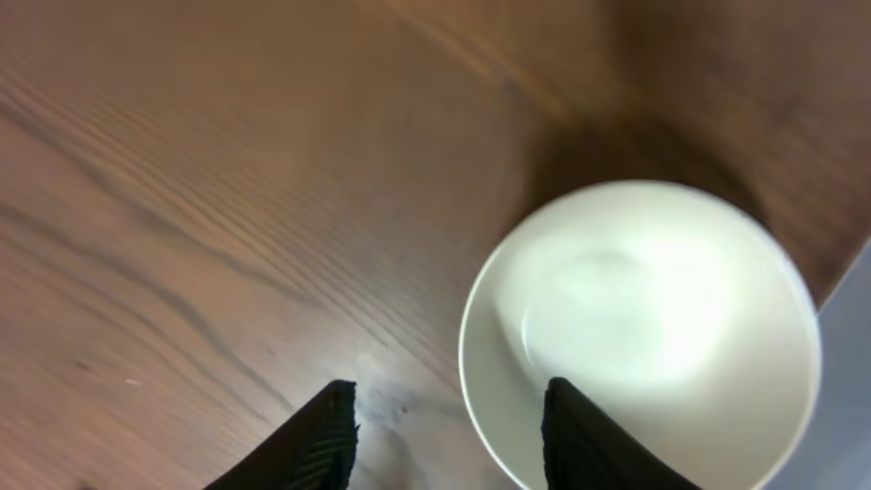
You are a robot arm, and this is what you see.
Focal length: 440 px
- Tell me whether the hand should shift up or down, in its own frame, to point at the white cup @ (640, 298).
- down
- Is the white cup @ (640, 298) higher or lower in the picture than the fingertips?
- higher
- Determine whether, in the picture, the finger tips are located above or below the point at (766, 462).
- above
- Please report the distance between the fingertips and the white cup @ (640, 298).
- 21.3 cm
